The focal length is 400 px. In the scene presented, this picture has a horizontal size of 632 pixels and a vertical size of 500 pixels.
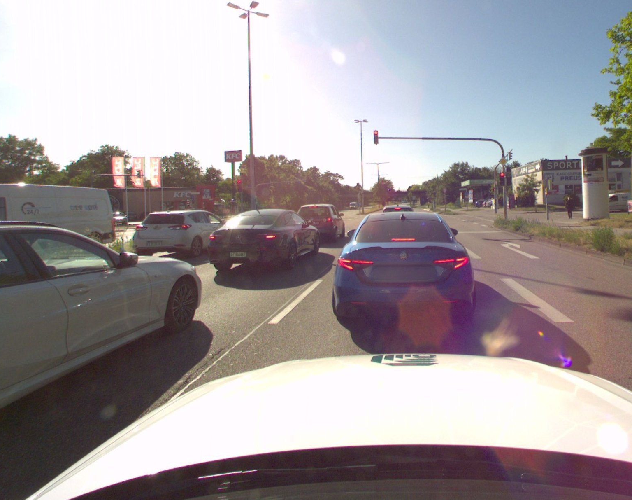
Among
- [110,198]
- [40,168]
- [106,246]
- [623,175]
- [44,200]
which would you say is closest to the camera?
[106,246]

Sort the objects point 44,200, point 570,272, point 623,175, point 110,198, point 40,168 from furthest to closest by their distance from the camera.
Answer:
point 40,168, point 623,175, point 110,198, point 44,200, point 570,272

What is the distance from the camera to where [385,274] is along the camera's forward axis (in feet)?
15.7

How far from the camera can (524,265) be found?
29.7ft

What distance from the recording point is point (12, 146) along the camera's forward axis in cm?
8694

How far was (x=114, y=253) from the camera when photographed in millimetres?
4570

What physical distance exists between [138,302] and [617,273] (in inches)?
341

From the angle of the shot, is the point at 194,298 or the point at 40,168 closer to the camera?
the point at 194,298

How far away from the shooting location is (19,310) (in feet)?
11.2

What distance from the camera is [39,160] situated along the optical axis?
293 feet

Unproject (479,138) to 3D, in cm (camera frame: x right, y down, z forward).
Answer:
(1010, -670, 2251)

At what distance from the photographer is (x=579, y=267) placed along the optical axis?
8302 millimetres

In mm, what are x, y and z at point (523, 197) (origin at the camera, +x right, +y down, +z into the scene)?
(28215, -6864, 49145)

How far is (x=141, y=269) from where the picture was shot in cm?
479

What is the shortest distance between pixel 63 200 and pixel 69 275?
46.1 ft

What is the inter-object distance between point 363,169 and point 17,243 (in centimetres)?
5915

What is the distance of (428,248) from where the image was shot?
4545 millimetres

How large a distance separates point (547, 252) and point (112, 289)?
11340 mm

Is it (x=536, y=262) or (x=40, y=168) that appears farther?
(x=40, y=168)

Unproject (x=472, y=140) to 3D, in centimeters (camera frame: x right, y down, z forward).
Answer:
(966, -662, 2266)

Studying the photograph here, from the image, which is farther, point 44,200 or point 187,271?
point 44,200

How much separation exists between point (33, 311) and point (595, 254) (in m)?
11.8

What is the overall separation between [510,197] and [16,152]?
9022cm
